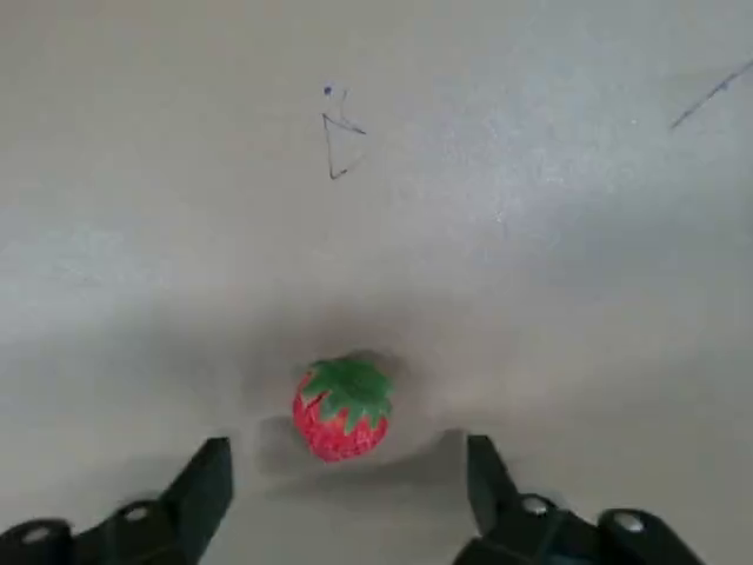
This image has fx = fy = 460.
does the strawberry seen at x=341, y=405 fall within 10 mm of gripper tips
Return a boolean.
false
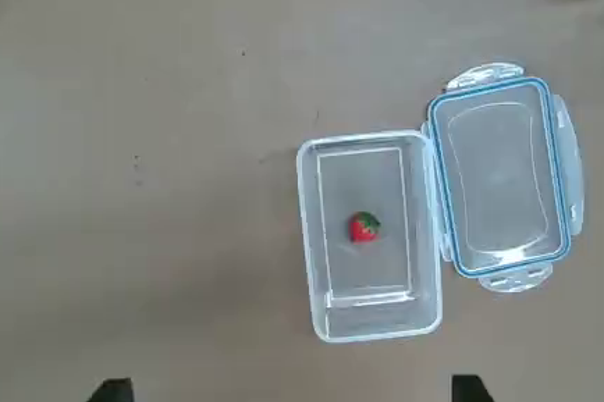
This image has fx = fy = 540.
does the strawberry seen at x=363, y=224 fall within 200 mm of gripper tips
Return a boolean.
false
